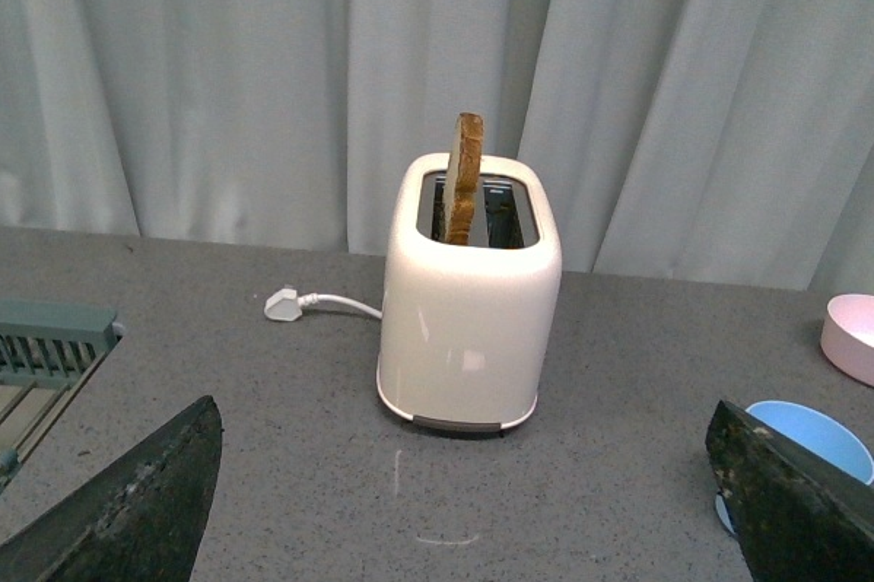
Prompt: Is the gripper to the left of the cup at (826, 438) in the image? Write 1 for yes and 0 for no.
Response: 1

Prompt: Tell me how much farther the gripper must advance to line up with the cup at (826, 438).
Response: Approx. 0.224 m

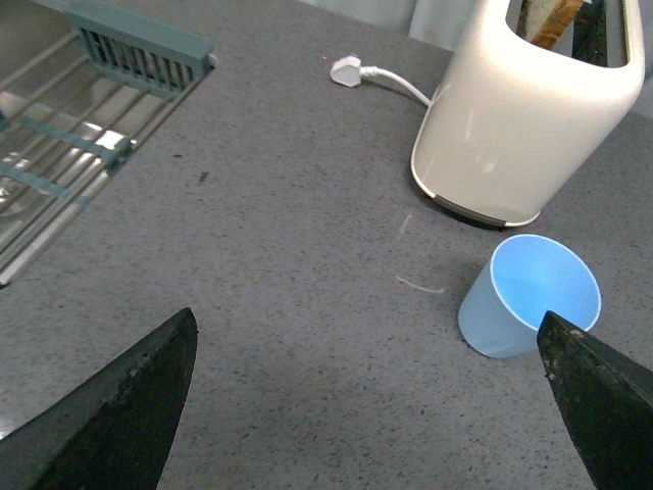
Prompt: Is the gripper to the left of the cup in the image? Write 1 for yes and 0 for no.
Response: 1

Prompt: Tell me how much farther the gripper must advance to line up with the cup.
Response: Approx. 0.183 m

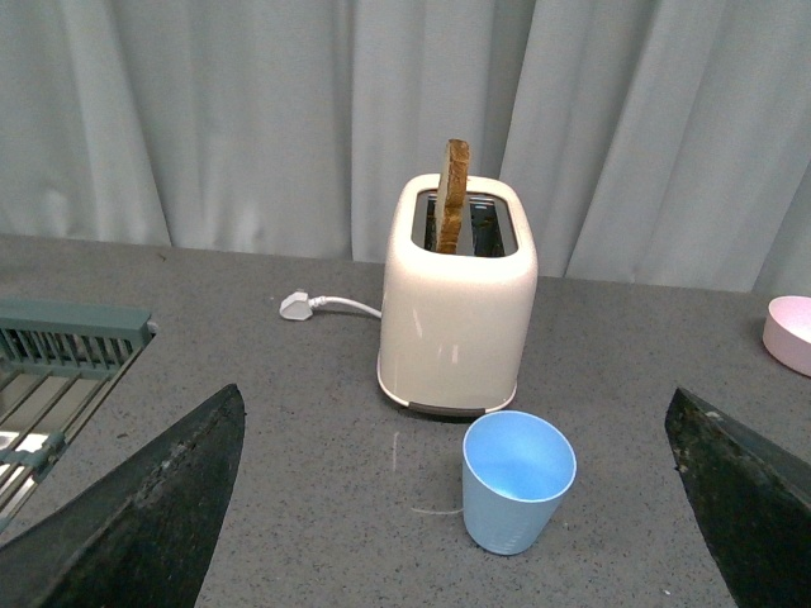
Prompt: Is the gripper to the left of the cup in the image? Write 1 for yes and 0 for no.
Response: 1

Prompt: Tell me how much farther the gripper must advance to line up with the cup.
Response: Approx. 0.199 m

